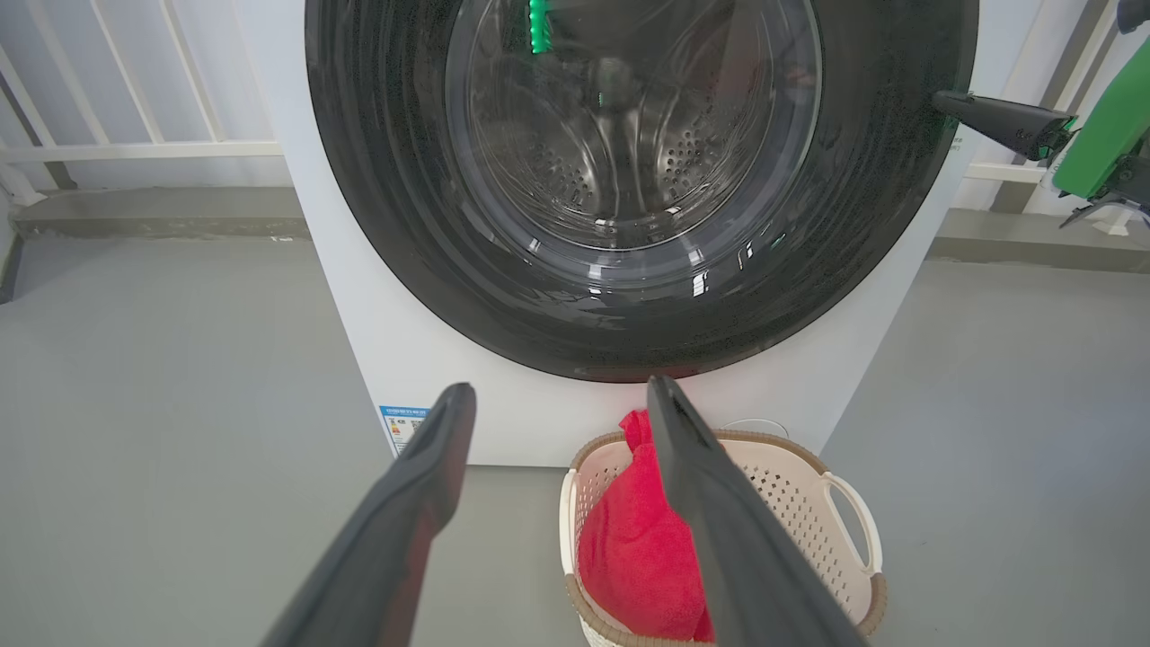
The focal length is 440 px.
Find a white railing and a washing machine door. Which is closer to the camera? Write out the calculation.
White railing: at (135, 149), depth ≈ 105.6 cm
Washing machine door: at (377, 180), depth ≈ 32.7 cm
Comparison: 32.7 < 105.6
Answer: washing machine door
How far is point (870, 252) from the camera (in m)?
0.34
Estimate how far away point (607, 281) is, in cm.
42.1
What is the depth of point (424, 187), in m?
0.35
